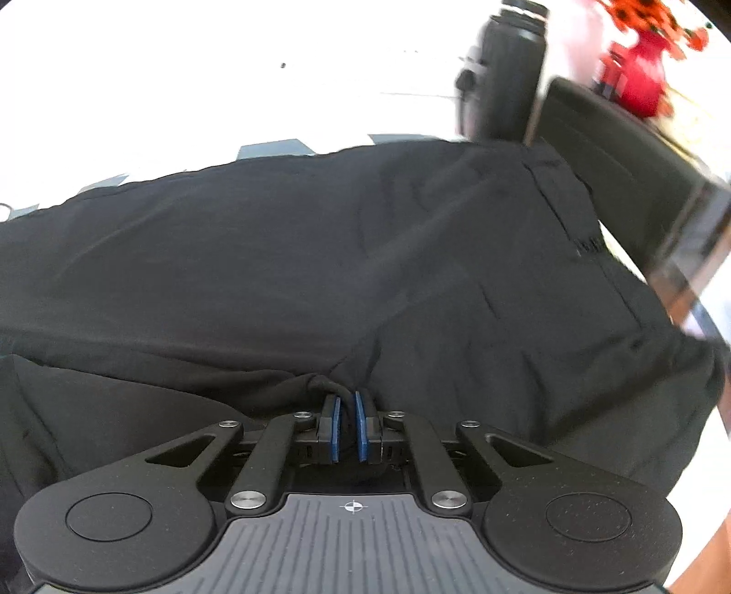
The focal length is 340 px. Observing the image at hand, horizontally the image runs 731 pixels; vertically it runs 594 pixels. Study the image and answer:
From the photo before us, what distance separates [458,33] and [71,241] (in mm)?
566

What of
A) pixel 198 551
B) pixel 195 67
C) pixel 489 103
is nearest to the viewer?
pixel 198 551

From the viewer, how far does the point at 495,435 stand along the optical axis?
0.08 metres

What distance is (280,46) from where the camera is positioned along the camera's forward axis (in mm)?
337

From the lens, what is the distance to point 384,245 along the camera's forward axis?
26.0 cm

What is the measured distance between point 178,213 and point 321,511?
1.017 feet

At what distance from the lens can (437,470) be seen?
0.07 meters

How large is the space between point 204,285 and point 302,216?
0.10 m

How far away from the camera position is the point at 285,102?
1.323ft

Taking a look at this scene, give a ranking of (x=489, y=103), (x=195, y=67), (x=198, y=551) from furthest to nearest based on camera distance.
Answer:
(x=489, y=103), (x=195, y=67), (x=198, y=551)

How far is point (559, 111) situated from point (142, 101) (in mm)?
617

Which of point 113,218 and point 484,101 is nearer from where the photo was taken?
point 113,218

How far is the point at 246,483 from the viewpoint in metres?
0.06

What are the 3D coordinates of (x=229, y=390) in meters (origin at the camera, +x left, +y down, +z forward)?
(0.065, 0.040, 0.178)

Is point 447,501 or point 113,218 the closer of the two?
point 447,501

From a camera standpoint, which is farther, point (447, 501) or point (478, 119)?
point (478, 119)

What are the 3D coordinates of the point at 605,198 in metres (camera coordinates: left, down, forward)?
(-0.356, -0.166, 0.355)

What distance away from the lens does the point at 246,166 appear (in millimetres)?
336

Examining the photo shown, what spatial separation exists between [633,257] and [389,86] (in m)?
0.41

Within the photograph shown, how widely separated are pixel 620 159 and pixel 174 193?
55.0 centimetres

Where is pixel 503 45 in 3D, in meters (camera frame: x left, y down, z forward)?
(-0.205, -0.361, 0.309)

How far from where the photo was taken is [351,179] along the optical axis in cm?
31.6

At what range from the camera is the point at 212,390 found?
0.18 meters
